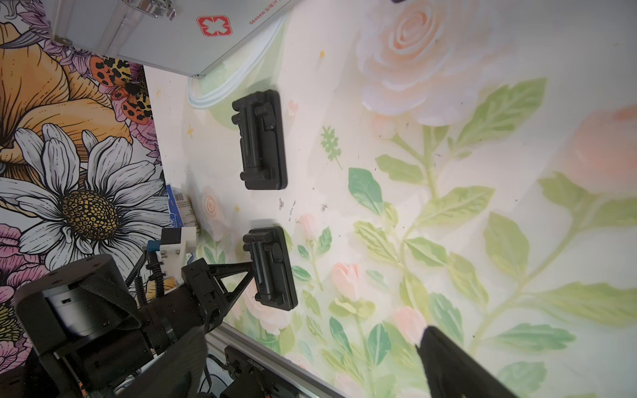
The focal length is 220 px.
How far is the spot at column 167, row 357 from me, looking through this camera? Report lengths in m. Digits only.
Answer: 0.072
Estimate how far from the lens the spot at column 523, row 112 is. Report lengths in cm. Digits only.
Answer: 15.4
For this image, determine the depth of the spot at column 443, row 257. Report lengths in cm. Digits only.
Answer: 20.1
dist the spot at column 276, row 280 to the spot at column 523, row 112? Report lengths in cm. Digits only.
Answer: 30.4
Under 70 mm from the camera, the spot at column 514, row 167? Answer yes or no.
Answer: no
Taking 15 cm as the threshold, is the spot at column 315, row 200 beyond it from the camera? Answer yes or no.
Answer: yes
